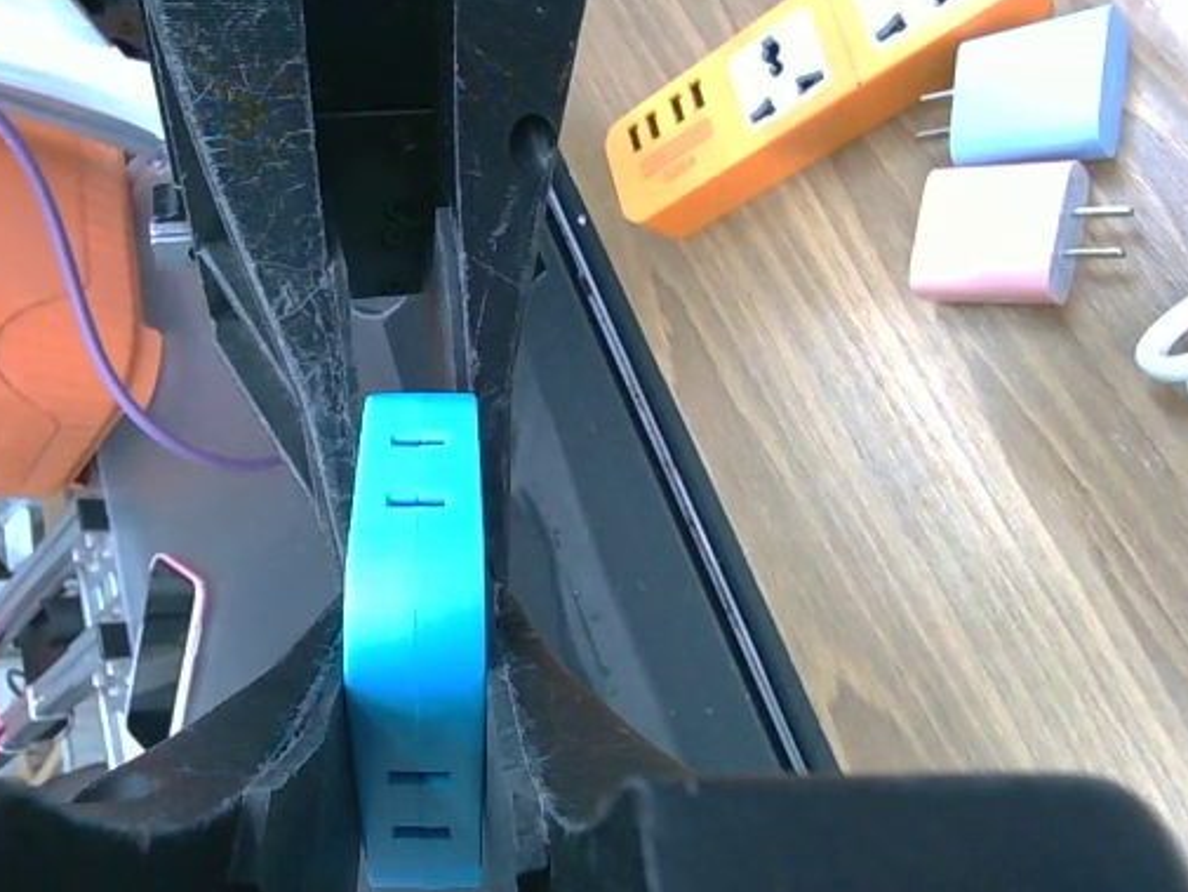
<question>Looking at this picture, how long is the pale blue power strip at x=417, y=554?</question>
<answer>Approximately 0.069m</answer>
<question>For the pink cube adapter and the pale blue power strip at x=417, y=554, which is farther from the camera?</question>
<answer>The pink cube adapter</answer>
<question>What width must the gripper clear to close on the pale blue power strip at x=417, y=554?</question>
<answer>Approximately 0.017m</answer>
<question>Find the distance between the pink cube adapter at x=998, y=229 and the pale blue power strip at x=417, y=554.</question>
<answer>Approximately 0.257m</answer>
